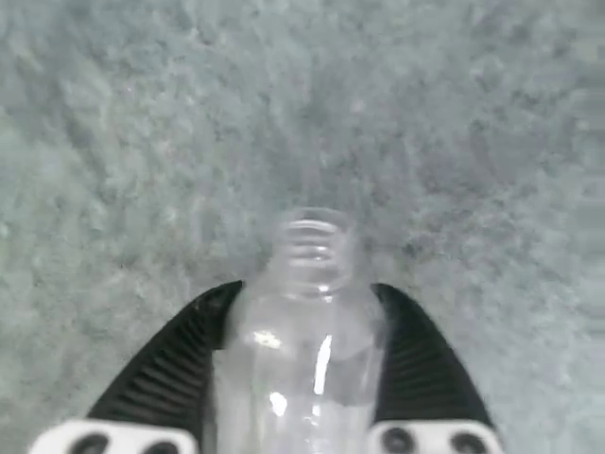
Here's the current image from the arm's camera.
**Need depth of point <196, 79> from the camera. Answer in inches. Tell me briefly.**
Maybe 4.3 inches.

**i need the depth for point <588, 38>
Answer in inches. Tell me briefly.**
Roughly 4.3 inches.

**Guess how far point <481, 145> is from the lens. Answer in inches. Tell me briefly.**
4.7 inches, roughly.

**distance point <138, 83> and point <588, 38>
Answer in inches. Answer in a sentence.**
I get 4.6 inches.

**Checking: how far is point <138, 83> from my camera right now (inches)? Answer in a sentence.**
It's roughly 4.3 inches from the lens.

**How distant is point <196, 79> from point <481, 145> (inches)? Tell me briefly.**
About 3.1 inches apart.

